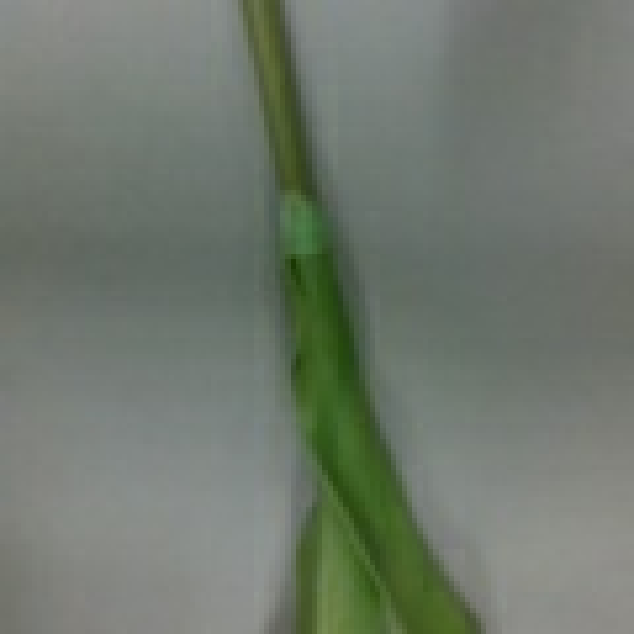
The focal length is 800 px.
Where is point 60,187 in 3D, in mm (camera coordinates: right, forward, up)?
(-42, 122, 23)

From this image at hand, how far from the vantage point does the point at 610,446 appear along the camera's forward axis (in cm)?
13.9

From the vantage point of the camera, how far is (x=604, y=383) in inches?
5.29

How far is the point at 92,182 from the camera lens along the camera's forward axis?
0.398 ft

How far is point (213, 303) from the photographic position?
0.423 feet

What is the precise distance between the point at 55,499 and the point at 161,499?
1.9 centimetres

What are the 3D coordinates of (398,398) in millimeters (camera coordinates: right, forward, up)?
(10, 135, -10)

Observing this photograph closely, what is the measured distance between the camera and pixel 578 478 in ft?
0.47

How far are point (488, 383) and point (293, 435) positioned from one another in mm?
35

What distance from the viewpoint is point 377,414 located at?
0.447 feet

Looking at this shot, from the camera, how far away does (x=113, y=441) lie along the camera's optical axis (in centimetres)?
13.8

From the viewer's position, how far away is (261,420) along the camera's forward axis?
137 millimetres

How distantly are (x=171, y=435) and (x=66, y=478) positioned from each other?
2.1 cm

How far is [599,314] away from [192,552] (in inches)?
3.30

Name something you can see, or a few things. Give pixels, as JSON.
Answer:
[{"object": "green stem", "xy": [309, 346]}]
